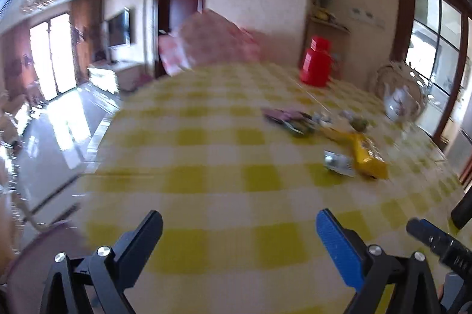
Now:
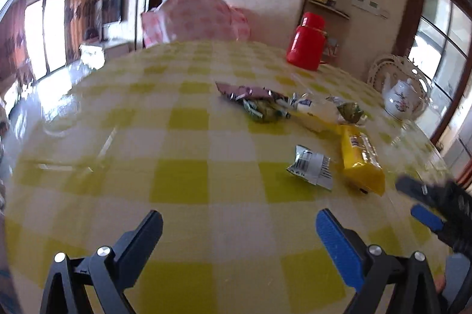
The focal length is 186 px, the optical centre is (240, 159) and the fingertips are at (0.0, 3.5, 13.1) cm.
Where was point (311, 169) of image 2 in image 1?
[338, 164]
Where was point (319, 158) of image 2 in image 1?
[343, 157]
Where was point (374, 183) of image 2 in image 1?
[380, 172]
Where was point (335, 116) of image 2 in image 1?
[347, 128]
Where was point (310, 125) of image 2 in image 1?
[330, 136]
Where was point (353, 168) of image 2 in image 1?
[364, 162]
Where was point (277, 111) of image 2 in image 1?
[309, 128]
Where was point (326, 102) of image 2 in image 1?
[341, 119]
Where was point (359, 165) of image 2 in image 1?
[368, 160]
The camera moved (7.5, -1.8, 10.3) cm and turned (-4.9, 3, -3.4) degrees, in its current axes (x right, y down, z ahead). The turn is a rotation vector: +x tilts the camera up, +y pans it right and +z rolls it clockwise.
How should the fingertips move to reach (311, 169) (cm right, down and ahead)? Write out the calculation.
Match in image 1: (338, 164)
Lens distortion: too large to triangulate
Estimated depth ~ 19.5 cm
Right of the camera ~ 8.0 cm
Down from the camera ~ 1.1 cm
From the fingertips = (right, down, depth) - fingertips = (8.0, 1.1, 19.5) - (0.0, 3.5, 13.1) = (8.0, -2.4, 6.4) cm
Would closing now pinch that exact spot? no
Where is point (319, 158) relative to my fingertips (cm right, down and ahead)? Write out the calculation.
Match in image 1: (343, 157)
Lens distortion: too large to triangulate
Estimated depth ~ 19.9 cm
Right of the camera ~ 9.1 cm
Down from the camera ~ -0.1 cm
From the fingertips = (right, down, depth) - fingertips = (9.1, -0.1, 19.9) - (0.0, 3.5, 13.1) = (9.1, -3.6, 6.8) cm
Would closing now pinch that exact spot? no
